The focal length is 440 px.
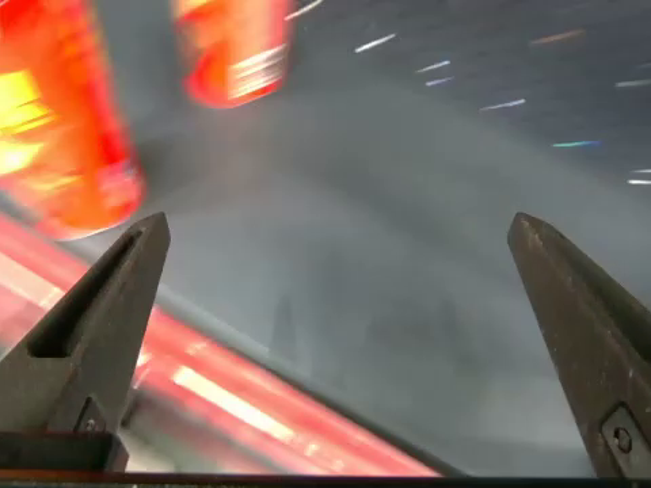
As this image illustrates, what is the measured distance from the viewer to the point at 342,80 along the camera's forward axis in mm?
404

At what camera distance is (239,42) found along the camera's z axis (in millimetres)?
318

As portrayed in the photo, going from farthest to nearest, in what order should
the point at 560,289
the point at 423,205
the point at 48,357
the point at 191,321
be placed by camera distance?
the point at 423,205 > the point at 191,321 > the point at 560,289 > the point at 48,357

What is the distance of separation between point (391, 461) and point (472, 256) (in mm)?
166

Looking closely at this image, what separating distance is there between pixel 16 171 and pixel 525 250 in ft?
0.80

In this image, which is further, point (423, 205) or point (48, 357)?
point (423, 205)

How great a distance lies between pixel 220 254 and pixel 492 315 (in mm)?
204

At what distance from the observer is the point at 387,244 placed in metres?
0.34

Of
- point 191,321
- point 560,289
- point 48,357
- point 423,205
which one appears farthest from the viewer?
point 423,205

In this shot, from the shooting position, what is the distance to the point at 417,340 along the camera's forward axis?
31.0cm

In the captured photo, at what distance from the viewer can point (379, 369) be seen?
0.965 feet

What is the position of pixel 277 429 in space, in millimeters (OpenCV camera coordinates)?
(-32, 121, 285)

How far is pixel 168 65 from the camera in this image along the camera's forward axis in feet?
1.25

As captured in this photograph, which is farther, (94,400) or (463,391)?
(463,391)

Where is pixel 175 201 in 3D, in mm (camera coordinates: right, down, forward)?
(-110, -31, 318)

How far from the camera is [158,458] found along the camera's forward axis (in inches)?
10.62

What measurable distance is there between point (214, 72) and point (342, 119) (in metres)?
0.12

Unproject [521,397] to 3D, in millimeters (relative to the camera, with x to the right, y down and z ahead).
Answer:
(134, 106, 308)

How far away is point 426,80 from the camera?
0.42 m

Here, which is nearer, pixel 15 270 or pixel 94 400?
pixel 94 400

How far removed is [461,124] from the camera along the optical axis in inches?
16.12

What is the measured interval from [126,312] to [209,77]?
0.29m

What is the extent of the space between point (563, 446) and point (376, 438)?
129 millimetres
